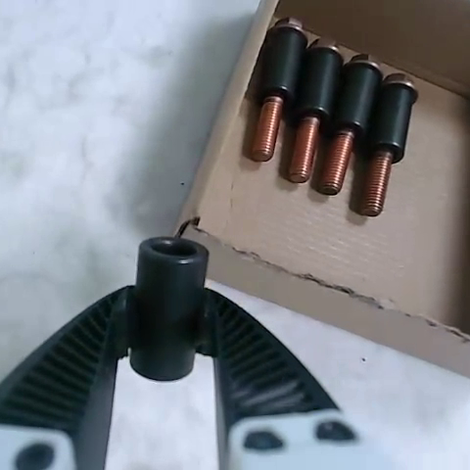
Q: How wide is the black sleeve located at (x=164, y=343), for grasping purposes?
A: Approx. 21 mm
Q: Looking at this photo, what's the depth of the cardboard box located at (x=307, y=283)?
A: Approx. 146 mm
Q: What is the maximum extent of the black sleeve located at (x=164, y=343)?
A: Approx. 42 mm
